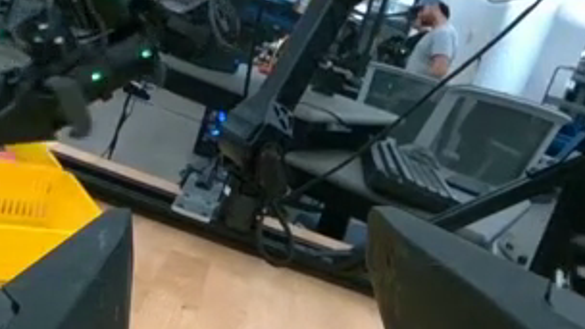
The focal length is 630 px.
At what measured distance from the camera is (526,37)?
4822 millimetres

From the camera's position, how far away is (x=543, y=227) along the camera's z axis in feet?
2.715

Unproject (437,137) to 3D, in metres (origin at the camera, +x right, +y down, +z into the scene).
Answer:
(0.441, -0.088, 2.046)

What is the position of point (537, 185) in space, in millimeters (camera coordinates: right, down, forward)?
(272, 22, 761)

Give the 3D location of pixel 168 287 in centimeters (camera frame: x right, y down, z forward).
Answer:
(-12.2, 11.9, 60.2)

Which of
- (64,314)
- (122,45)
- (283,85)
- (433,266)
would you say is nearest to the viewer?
(64,314)

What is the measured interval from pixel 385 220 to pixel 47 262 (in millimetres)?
53

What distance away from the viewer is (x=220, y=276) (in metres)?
0.672

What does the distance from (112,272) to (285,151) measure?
680 mm

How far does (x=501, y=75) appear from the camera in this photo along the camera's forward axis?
190.99 inches

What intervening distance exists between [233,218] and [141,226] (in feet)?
0.383

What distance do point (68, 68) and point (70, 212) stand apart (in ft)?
0.473

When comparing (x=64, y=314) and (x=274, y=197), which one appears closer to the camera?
(x=64, y=314)

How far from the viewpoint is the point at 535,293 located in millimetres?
78

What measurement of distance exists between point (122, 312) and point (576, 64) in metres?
5.206

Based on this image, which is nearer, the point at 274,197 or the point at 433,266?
the point at 433,266

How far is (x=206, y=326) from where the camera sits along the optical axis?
55.7 cm

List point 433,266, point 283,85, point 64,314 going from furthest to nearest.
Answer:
point 283,85 → point 433,266 → point 64,314

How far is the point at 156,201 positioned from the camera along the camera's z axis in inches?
30.55

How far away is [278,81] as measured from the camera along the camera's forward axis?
2.446 ft

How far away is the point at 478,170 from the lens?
6.596ft

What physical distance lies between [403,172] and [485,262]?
1.000m
